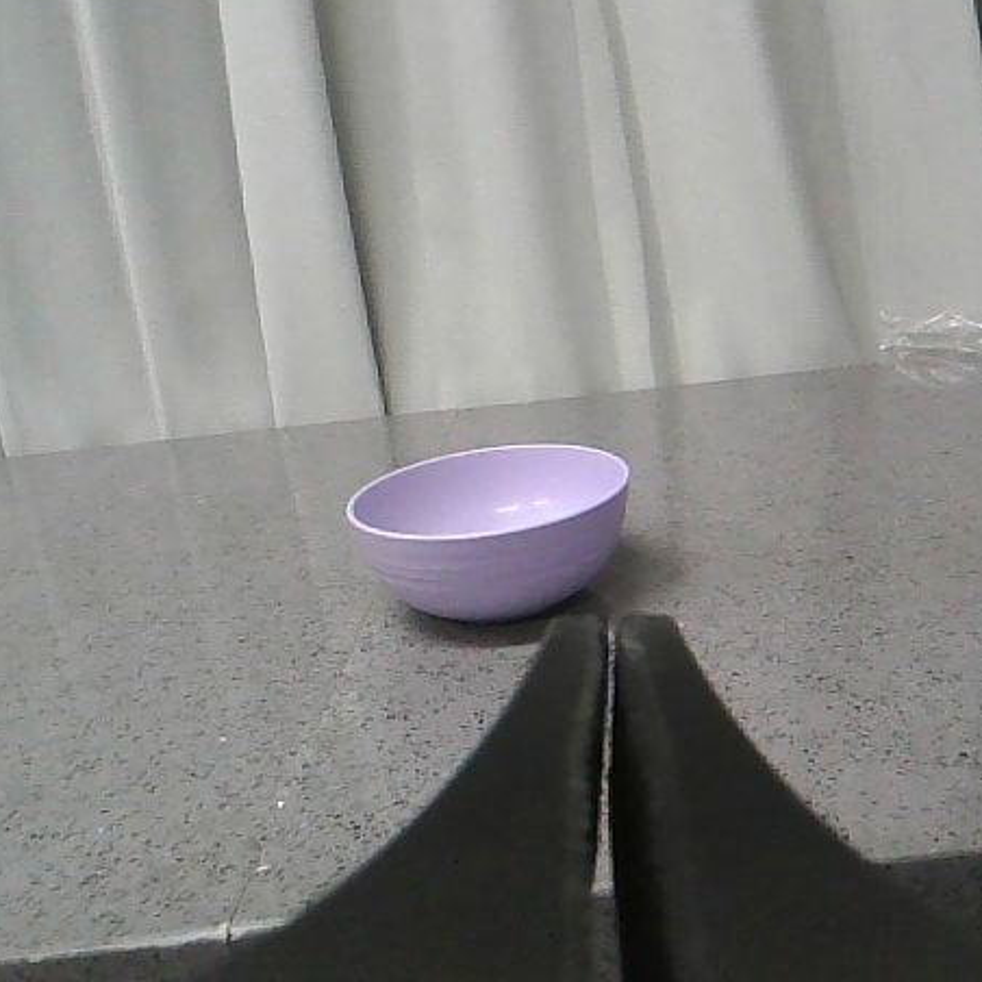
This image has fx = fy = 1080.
| the round plastic bowl at (492,537) along-axis distance ahead of gripper (cm) | 30 |
| lateral correction for the round plastic bowl at (492,537) (cm) | 5 left |
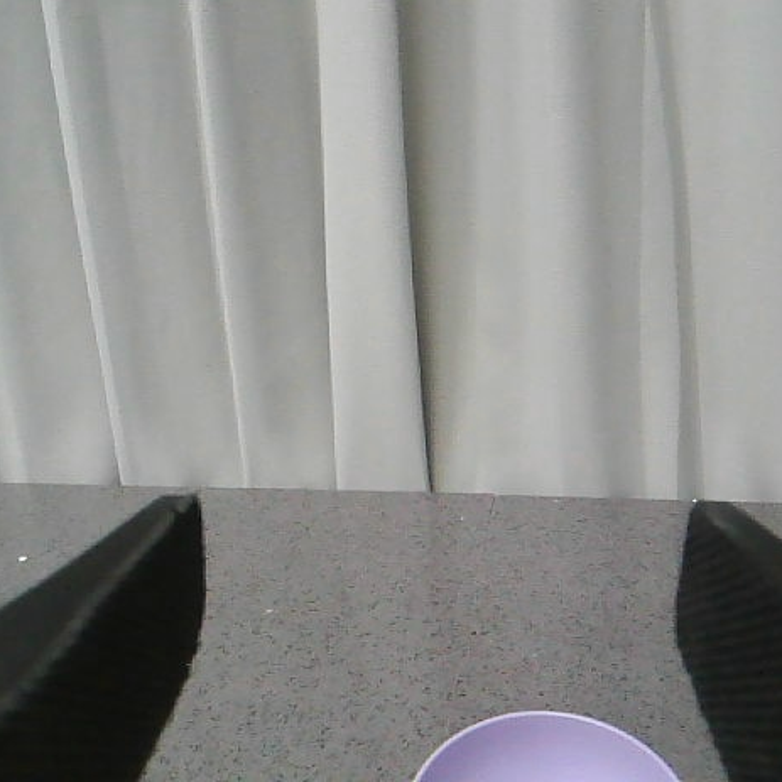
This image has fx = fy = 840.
| the round plastic bowl at (522,747) along-axis distance ahead of gripper (cm) | 24 |
| lateral correction for the round plastic bowl at (522,747) (cm) | 4 right |
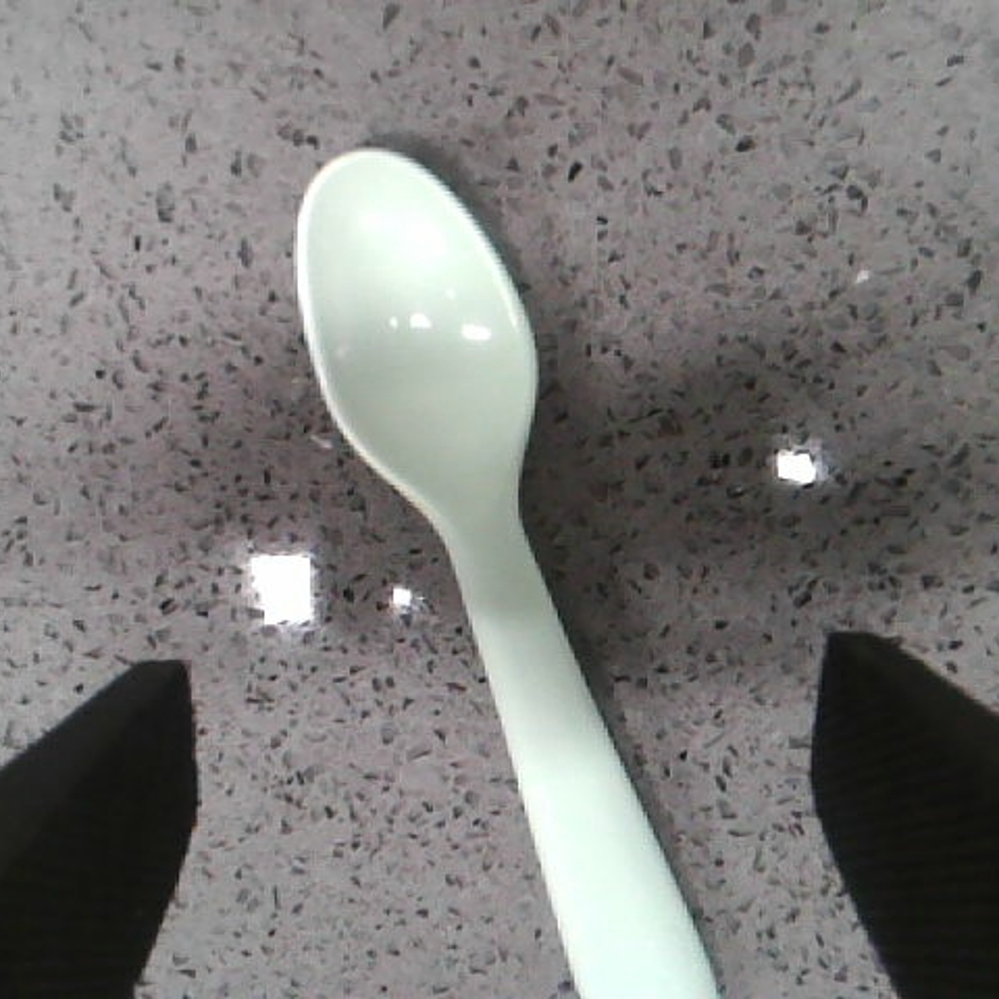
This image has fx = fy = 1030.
| the spoon at (421,338) along-axis distance ahead of gripper (cm) | 6 |
| lateral correction for the spoon at (421,338) (cm) | 1 left |
